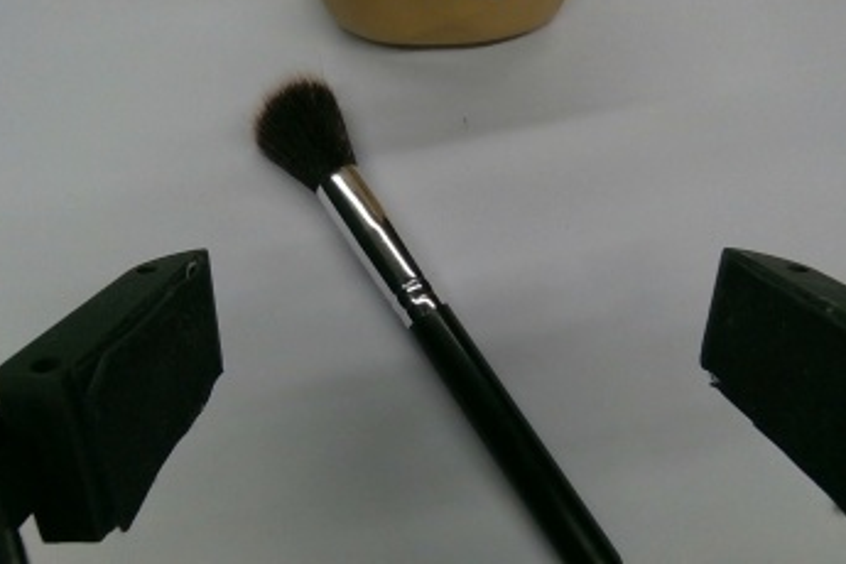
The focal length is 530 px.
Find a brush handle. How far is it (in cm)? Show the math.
Position in the image: (567, 521)
Edge pixels: (494, 457), (530, 432)
Apparent span = √((530 − 494)² + (457 − 432)²) = 44 px
Physical span ≈ 1.0 cm
Distance = focal length × physical span / apparent span = 530 × 1.0 / 44 = 12.0 cm
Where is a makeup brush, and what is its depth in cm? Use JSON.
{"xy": [300, 128], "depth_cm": 15.2}
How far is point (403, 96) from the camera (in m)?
0.16
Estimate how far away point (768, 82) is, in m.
0.16
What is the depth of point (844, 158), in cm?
15.4
